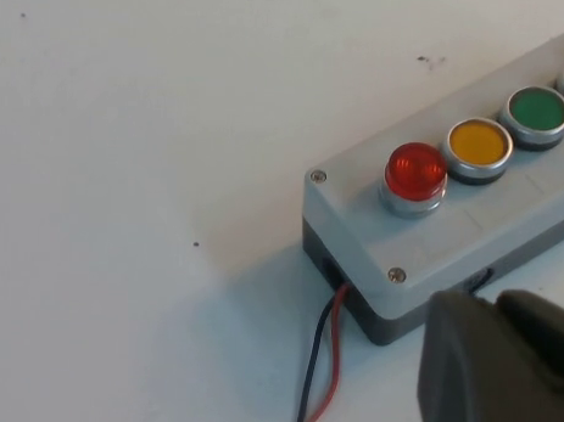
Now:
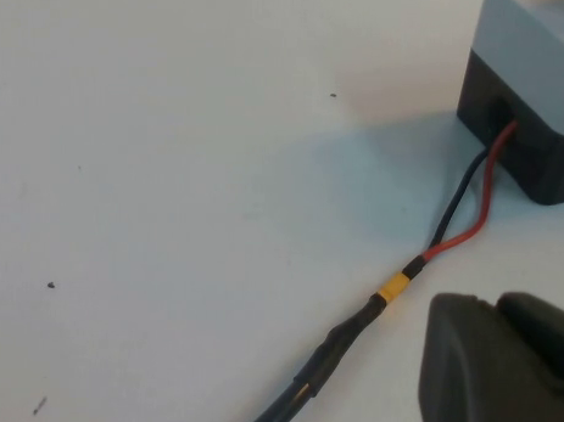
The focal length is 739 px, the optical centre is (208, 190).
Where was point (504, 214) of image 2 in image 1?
[352, 363]
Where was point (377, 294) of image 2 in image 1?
out of view
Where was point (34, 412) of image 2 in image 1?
out of view
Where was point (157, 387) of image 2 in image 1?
out of view
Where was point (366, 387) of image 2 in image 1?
out of view
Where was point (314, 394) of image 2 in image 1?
out of view
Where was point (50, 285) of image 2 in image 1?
out of view
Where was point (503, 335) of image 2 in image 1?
on the gripper
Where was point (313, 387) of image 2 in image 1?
out of view
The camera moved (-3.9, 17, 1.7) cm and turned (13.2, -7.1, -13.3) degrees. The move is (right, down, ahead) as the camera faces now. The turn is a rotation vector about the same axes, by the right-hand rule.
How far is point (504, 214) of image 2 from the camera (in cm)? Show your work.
Same point in image 1: (352, 363)
Lens distortion: small
Without the rotation = (352, 363) rotated by (-13.2, 7.1, 13.3) degrees = (397, 609)
Shift in y = 609 - 214 = 395 px
Pixels from centre = 609 - 190 = 419 px
Depth = (focal length * move down - pixels from centre * move ahead) / shift = (739 * 17 - 419 * 1.7) / 395 = (12563 - 712.3) / 395 = 11850.7 / 395 = 30.0 cm
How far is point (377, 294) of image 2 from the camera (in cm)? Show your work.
Same point in image 1: out of view, so can't triangulate
Depth: about 26.8 cm
